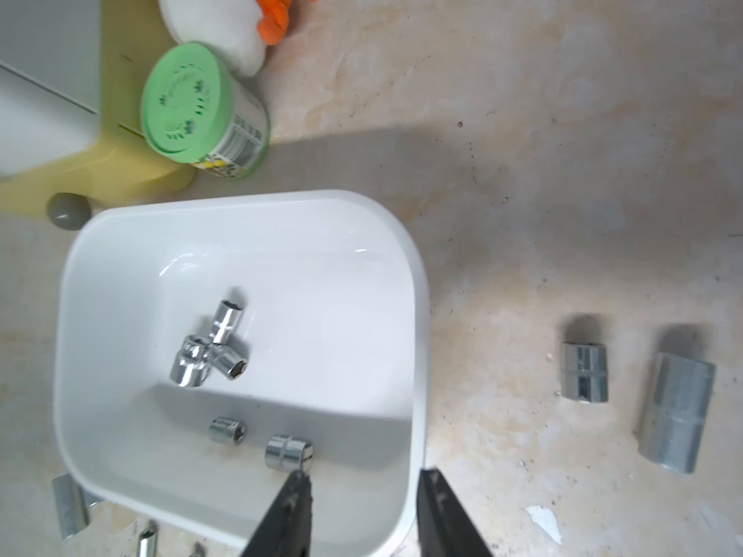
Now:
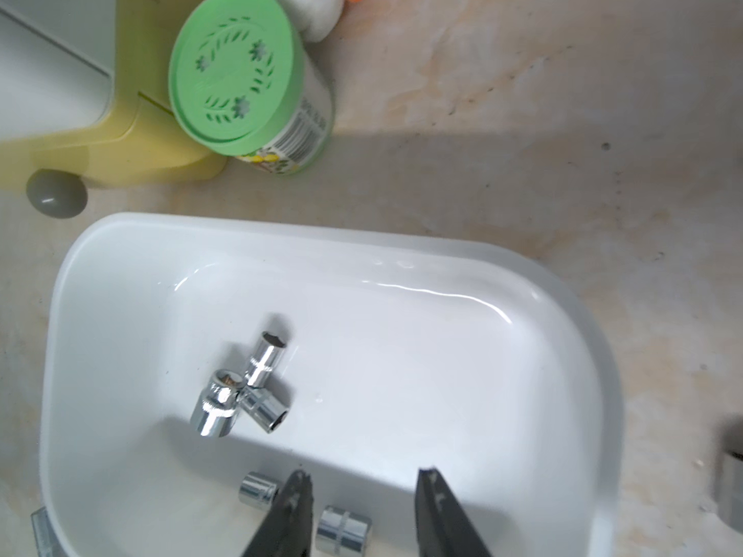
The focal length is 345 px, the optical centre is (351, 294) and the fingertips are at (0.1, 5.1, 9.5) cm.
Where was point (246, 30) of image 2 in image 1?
[191, 73]
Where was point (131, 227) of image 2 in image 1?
[118, 218]
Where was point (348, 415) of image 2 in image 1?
[292, 360]
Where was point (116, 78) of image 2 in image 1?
[101, 115]
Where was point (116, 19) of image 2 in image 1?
[100, 76]
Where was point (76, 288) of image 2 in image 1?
[80, 276]
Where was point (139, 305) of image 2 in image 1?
[130, 289]
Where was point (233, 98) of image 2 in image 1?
[185, 121]
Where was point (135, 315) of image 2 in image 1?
[127, 297]
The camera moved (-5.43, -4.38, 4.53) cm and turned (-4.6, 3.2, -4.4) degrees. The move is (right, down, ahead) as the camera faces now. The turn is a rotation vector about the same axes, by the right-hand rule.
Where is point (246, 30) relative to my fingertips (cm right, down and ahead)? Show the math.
Same point in image 1: (191, 73)
Lens distortion: small
Without the rotation = (191, 73) rotated by (4.6, -3.2, 4.4) degrees = (177, 11)
Parallax in x = 177 - 246 = -69 px
Pixels from centre = 177 - 351 = -174 px
Depth = (focal length * move right - pixels from centre * move ahead) / parallax = (345 * (-5.43) - (-174) * 4.53) / (-69) = (-1873.35 - (-788.22)) / (-69) = -1085.13 / (-69) = 15.7 cm
Right of the camera ≈ -4.8 cm
Down from the camera ≈ -11.2 cm
From the fingertips = (right, down, depth) - fingertips = (-4.8, -11.2, 15.7) - (0.1, 5.1, 9.5) = (-4.9, -16.3, 6.2) cm
Between the fingers? no
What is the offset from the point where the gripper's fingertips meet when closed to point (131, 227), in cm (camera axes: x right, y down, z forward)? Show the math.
Same point in image 1: (118, 218)
Lens distortion: small
Without the rotation = (118, 218) rotated by (4.6, -3.2, 4.4) degrees = (91, 165)
Parallax in y = 165 - 227 = -62 px
Pixels from centre = 165 - 294 = -129 px
Depth = (focal length * move down - pixels from centre * move ahead) / parallax = (345 * (-4.38) - (-129) * 4.53) / (-62) = (-1511.1 - (-584.37)) / (-62) = -926.73 / (-62) = 14.9 cm
Right of the camera ≈ -9.6 cm
Down from the camera ≈ -2.7 cm
From the fingertips = (right, down, depth) - fingertips = (-9.6, -2.7, 14.9) - (0.1, 5.1, 9.5) = (-9.7, -7.8, 5.4) cm
Between the fingers? no
